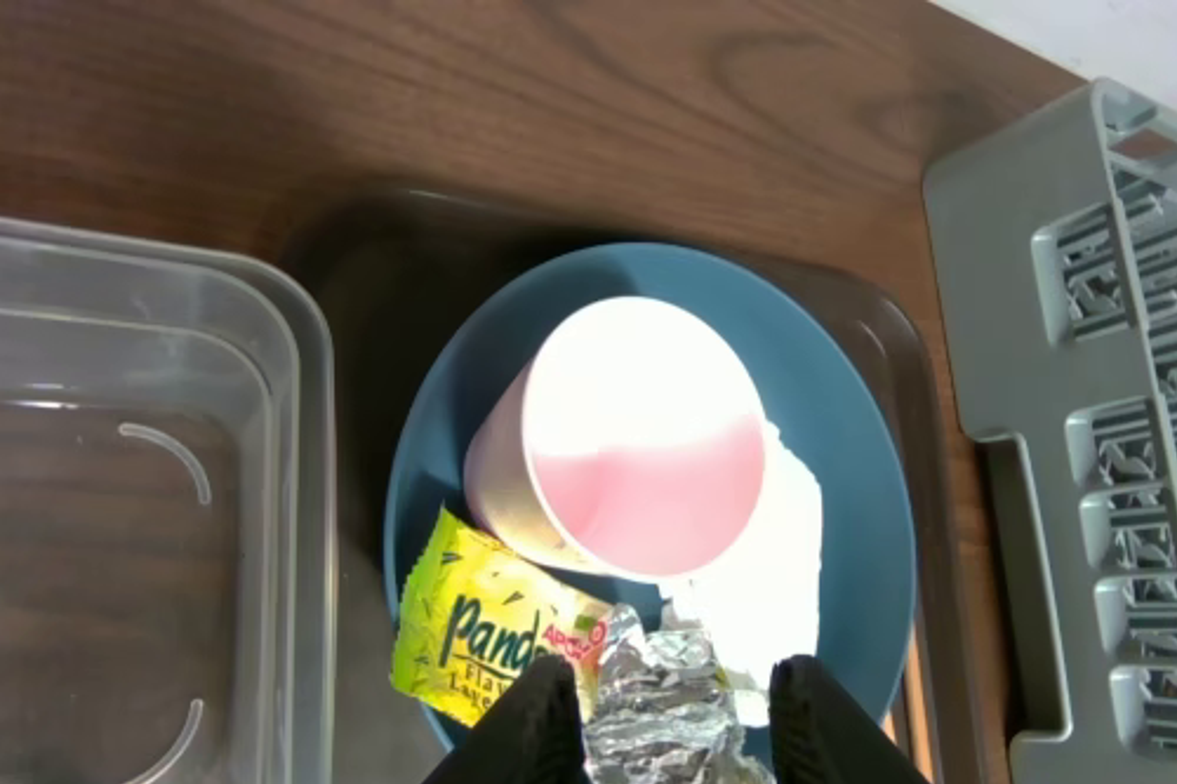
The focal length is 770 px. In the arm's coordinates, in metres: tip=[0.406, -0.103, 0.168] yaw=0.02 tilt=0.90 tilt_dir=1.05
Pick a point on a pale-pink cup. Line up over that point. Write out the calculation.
Pale-pink cup: at (613, 460)
Where the gripper would land: (414, 667)
Error right in the picture ~ 0.036 m
Error up in the picture ~ 0.052 m
Picture right, in the arm's axes = (cos(yaw), sin(yaw)) = (cos(0.02), sin(0.02)) = (1.000, 0.020)
Picture up, in the arm's axes = (-sin(yaw), cos(yaw)) = (-0.020, 1.000)
Move = error right * picture right + error up * picture up = 0.036 * (1.000, 0.020) + 0.052 * (-0.020, 1.000) = (0.035, 0.053) m
Target = tip + move = (0.406, -0.103) + (0.035, 0.053) = (0.441, -0.050) m
Distance to move = sqrt(0.035**2 + 0.053**2) = 0.064 m
Lined up already (within 0.02 m)? 0.064 >= 0.02, so no
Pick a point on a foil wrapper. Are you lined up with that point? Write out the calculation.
Foil wrapper: at (676, 778)
Where the gripper would land: (414, 667)
Error right in the picture ~ 0.079 m
Error up in the picture ~ -0.032 m
Picture right, in the arm's axes = (cos(yaw), sin(yaw)) = (cos(0.02), sin(0.02)) = (1.000, 0.020)
Picture up, in the arm's axes = (-sin(yaw), cos(yaw)) = (-0.020, 1.000)
Move = error right * picture right + error up * picture up = 0.079 * (1.000, 0.020) + (-0.032) * (-0.020, 1.000) = (0.080, -0.030) m
Target = tip + move = (0.406, -0.103) + (0.080, -0.030) = (0.486, -0.133) m
Distance to move = sqrt(0.080**2 + (-0.030)**2) = 0.085 m
Lined up (within 0.02 m)? 0.085 >= 0.02, so no
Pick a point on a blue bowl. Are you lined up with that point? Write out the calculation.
Blue bowl: at (818, 399)
Where the gripper would land: (414, 667)
Error right in the picture ~ 0.154 m
Error up in the picture ~ 0.103 m
Picture right, in the arm's axes = (cos(yaw), sin(yaw)) = (cos(0.02), sin(0.02)) = (1.000, 0.020)
Picture up, in the arm's axes = (-sin(yaw), cos(yaw)) = (-0.020, 1.000)
Move = error right * picture right + error up * picture up = 0.154 * (1.000, 0.020) + 0.103 * (-0.020, 1.000) = (0.152, 0.106) m
Target = tip + move = (0.406, -0.103) + (0.152, 0.106) = (0.558, 0.003) m
Distance to move = sqrt(0.152**2 + 0.106**2) = 0.185 m
Lined up (within 0.02 m)? 0.185 >= 0.02, so no
